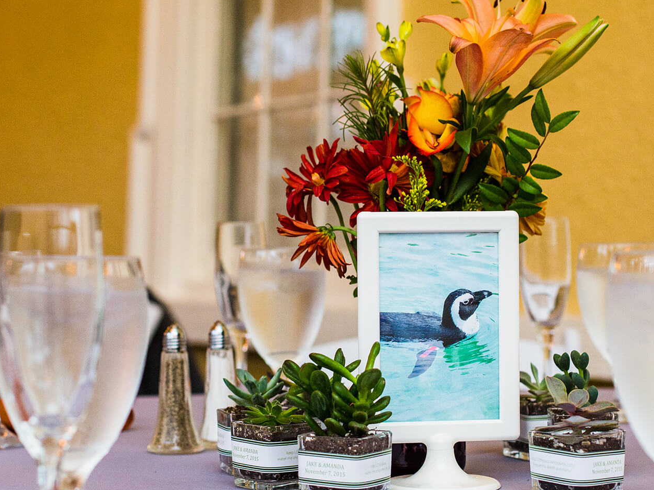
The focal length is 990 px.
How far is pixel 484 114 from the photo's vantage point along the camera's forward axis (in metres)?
0.88

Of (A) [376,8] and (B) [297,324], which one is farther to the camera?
(A) [376,8]

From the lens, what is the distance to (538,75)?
0.88 meters

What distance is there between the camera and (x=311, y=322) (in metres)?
1.04

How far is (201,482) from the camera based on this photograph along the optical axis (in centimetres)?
87

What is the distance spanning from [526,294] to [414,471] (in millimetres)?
434

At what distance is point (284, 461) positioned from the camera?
81 cm

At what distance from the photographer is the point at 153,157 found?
353 centimetres

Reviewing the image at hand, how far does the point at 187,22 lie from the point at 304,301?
2609mm

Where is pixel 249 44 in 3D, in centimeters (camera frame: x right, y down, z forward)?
(-26, -68, 335)

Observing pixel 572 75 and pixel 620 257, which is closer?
pixel 620 257

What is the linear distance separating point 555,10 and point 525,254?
1209 millimetres

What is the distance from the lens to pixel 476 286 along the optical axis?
2.88 ft

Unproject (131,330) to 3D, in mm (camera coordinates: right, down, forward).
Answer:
(-124, 54, 625)

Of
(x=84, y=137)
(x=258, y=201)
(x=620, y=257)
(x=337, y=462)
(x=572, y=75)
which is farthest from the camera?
(x=84, y=137)

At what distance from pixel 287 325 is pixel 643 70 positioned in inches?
54.5

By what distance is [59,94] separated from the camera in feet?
13.3

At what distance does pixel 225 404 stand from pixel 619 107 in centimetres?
141

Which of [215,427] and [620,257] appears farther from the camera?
[215,427]

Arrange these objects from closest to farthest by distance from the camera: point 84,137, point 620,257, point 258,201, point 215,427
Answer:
1. point 620,257
2. point 215,427
3. point 258,201
4. point 84,137

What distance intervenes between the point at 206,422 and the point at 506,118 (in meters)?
1.44

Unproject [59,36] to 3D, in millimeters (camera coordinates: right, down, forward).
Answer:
(-1105, -865, 4054)

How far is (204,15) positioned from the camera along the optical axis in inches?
136
